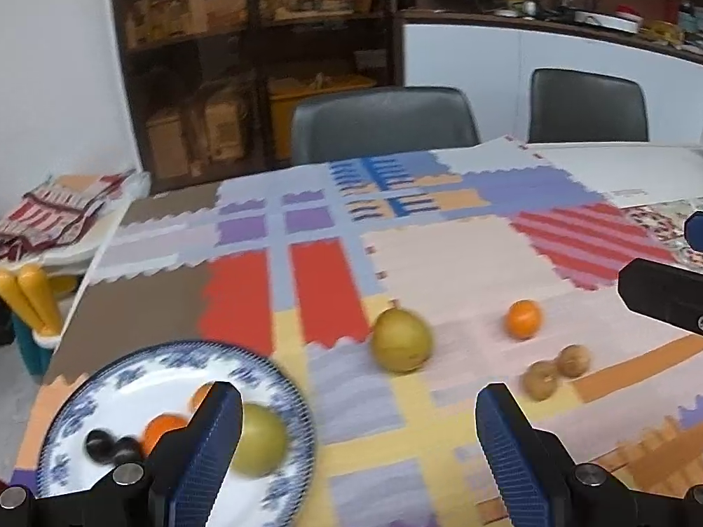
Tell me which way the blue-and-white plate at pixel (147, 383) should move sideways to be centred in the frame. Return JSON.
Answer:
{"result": "right"}
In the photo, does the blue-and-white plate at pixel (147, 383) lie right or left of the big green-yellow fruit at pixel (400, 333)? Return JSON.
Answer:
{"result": "left"}
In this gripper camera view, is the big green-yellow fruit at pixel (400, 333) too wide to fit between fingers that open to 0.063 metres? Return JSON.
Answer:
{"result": false}
